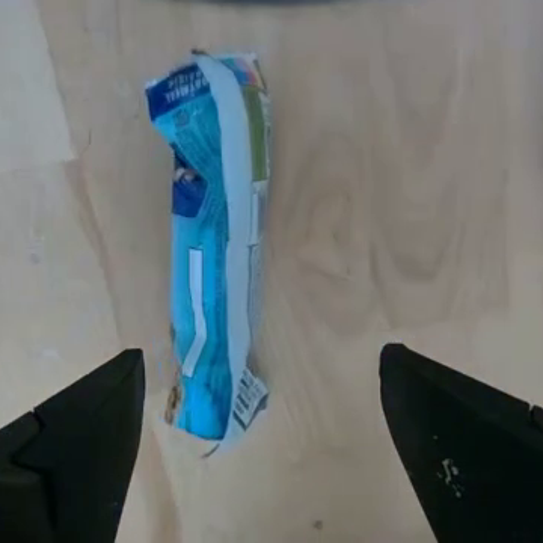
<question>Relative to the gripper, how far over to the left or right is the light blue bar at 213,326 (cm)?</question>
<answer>left 1.0cm</answer>
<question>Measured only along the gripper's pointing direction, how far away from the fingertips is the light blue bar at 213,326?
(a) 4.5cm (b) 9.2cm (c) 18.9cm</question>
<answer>a</answer>
